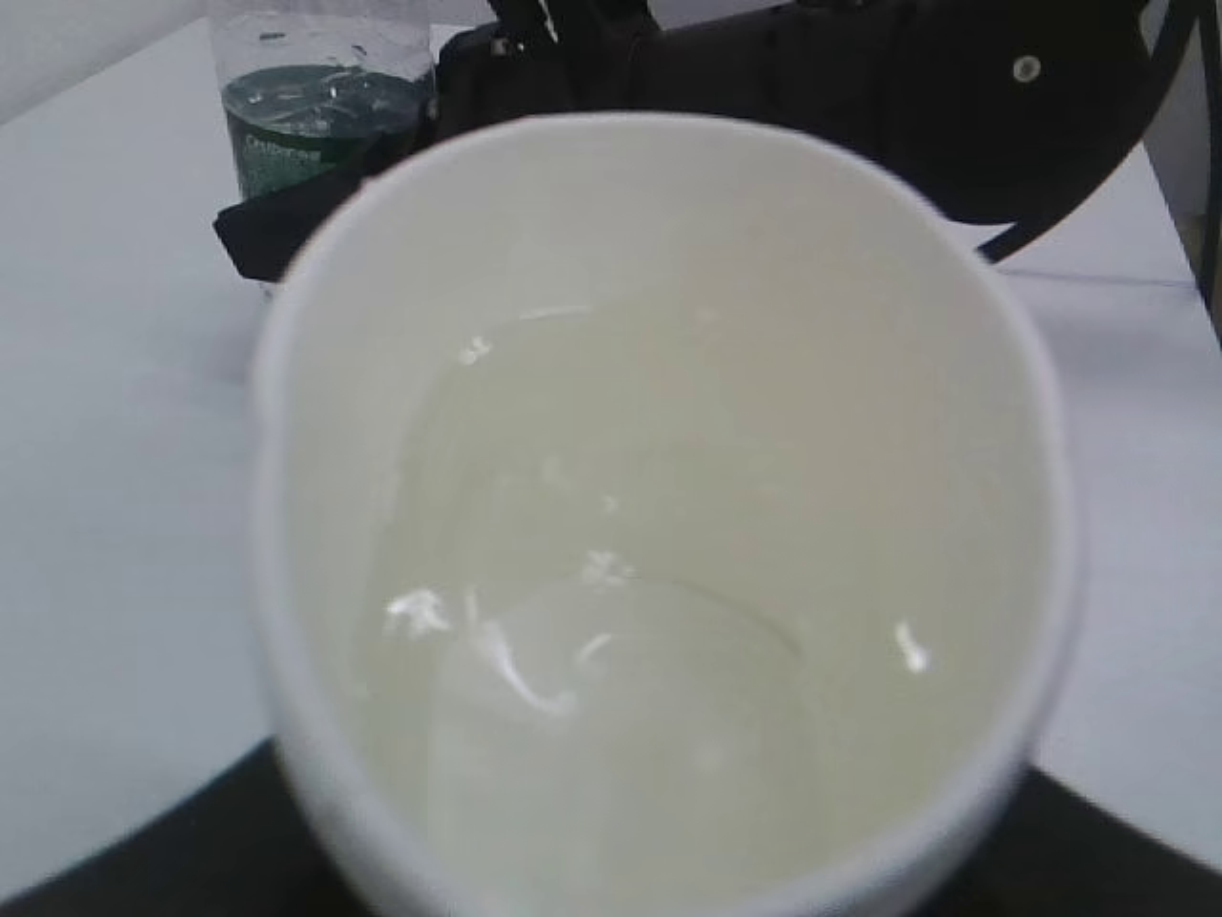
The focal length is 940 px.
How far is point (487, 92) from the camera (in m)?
0.263
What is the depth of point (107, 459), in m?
0.290
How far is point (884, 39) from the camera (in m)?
0.230
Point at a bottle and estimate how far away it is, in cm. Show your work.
Position in the image: (319, 75)
Endpoints: (222, 100), (433, 80)
Apparent span = sqrt((433 - 222)^2 + (100 - 80)^2) = 212 px
True span ≈ 6.1 cm
Distance = focal length * true span / apparent span = 940 * 6.1 / 212 = 27.0 cm
